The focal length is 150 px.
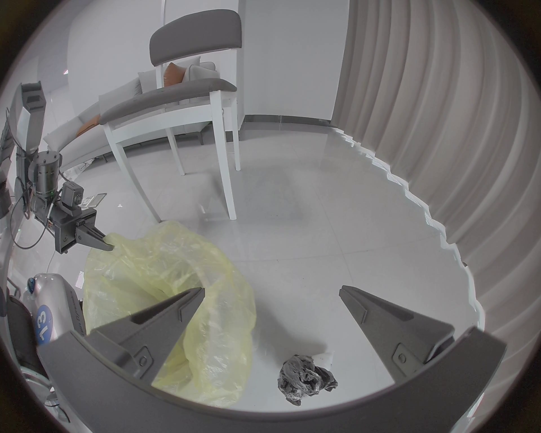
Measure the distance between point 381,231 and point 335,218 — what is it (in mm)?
219

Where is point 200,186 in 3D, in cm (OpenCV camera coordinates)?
(-36.1, -15.5, 69.4)

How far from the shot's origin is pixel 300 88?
1.336m

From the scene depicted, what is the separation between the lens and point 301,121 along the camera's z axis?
1.646 m

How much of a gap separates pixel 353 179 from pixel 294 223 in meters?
0.545

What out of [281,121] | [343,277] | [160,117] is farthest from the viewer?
[281,121]

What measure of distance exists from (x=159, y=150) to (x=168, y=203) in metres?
0.874

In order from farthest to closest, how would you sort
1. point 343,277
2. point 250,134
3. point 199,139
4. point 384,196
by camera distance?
1. point 250,134
2. point 199,139
3. point 384,196
4. point 343,277

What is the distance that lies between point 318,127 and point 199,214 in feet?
5.820

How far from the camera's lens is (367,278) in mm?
402

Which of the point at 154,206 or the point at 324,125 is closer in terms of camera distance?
the point at 154,206

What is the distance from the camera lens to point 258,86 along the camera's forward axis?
131.1cm

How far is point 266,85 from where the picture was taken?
130.9 cm

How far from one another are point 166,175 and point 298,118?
5.353 feet

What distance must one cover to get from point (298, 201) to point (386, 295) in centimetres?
49.2

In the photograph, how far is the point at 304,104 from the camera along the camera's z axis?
1479 millimetres

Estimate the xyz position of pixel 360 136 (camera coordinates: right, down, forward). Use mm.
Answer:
(883, -794, 1190)

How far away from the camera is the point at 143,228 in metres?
0.497

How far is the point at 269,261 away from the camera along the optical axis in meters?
0.445

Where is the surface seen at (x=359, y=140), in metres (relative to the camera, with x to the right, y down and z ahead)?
(0.885, -0.761, 1.219)

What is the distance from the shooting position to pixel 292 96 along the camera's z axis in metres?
1.406

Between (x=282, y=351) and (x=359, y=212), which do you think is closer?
(x=282, y=351)

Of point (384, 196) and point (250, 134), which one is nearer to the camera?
point (384, 196)
